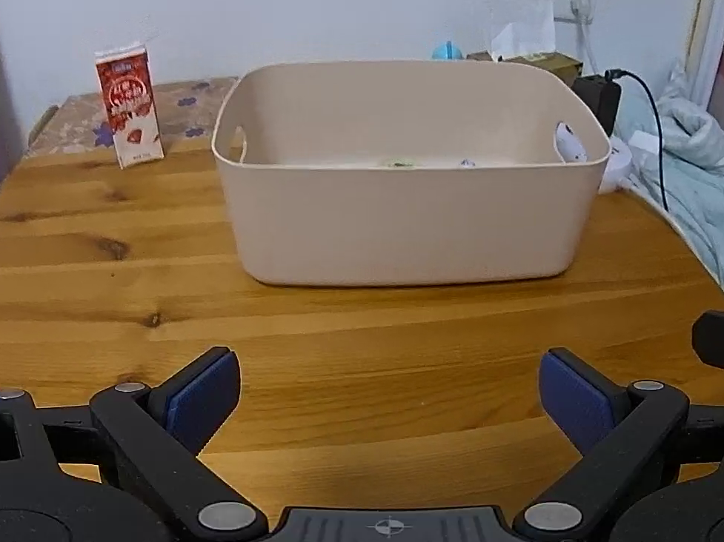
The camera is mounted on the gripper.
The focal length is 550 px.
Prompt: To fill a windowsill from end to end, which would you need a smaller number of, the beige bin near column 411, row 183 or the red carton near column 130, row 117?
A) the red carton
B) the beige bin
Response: B

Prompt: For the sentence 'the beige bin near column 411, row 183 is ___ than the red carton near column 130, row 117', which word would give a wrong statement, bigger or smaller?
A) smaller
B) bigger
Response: A

